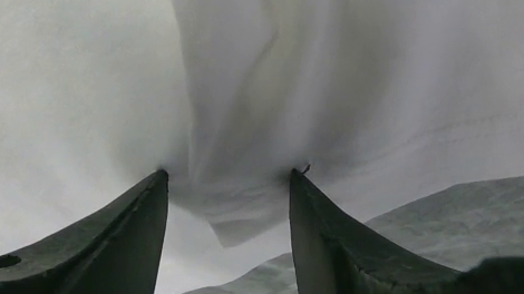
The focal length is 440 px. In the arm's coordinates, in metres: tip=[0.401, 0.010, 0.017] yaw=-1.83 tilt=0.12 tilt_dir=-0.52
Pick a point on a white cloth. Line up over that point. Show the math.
White cloth: at (95, 25)
Where the gripper would land: (226, 179)
Error right in the image ≈ -0.031 m
Error up in the image ≈ 0.059 m
Image right, in the arm's axes = (cos(yaw), sin(yaw)) = (cos(-1.83), sin(-1.83)) = (-0.256, -0.967)
Image up, in the arm's axes = (-sin(yaw), cos(yaw)) = (0.967, -0.256)
Move = error right × image right + error up × image up = -0.031 × (-0.256, -0.967) + 0.059 × (0.967, -0.256) = (0.065, 0.015) m
New position = tip + move = (0.401, 0.010) + (0.065, 0.015) = (0.466, 0.025) m
Distance to move = √(0.065² + 0.015²) = 0.067 m
Already lined up (within 0.02 m)? 0.067 ≥ 0.02, so no
